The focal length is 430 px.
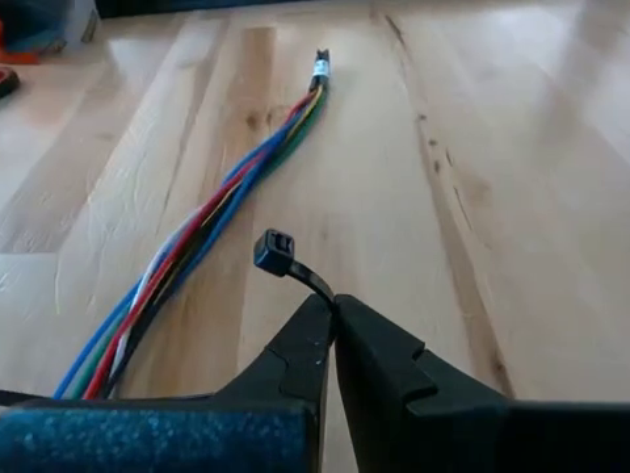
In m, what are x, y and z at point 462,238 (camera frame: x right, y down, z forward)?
(0.061, 0.001, 0.182)

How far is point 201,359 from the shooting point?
0.144 metres

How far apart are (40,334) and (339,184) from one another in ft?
0.470

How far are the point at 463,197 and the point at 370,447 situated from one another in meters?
0.150

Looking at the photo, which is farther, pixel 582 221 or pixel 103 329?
pixel 582 221

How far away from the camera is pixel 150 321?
155 mm

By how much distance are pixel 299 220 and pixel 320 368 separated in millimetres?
130

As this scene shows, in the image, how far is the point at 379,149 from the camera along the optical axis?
0.760 feet

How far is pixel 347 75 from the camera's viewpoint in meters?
0.297

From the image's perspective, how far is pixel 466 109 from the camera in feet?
0.842

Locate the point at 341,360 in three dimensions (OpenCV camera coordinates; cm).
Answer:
(0.6, 2.6, 9.0)

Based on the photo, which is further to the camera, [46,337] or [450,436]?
[46,337]

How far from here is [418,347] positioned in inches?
2.97

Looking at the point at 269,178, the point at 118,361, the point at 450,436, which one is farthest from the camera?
the point at 269,178

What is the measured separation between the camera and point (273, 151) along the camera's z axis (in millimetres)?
229

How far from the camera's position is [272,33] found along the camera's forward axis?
1.184ft

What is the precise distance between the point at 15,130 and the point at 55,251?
13.5 centimetres
